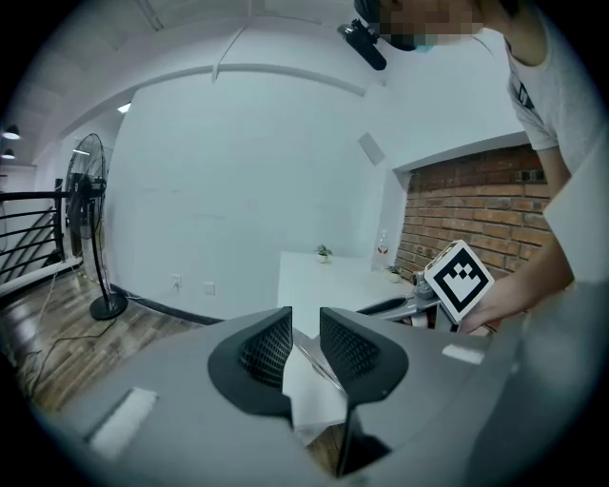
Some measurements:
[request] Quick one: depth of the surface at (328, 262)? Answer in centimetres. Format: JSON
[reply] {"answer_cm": 76.0}
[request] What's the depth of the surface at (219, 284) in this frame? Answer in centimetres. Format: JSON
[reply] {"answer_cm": 91.0}
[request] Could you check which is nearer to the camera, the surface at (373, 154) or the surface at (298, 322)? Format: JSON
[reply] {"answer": "surface at (298, 322)"}
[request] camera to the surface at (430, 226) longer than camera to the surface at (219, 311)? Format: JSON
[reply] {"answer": false}
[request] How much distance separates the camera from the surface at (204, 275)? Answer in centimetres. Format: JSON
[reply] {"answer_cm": 87.9}
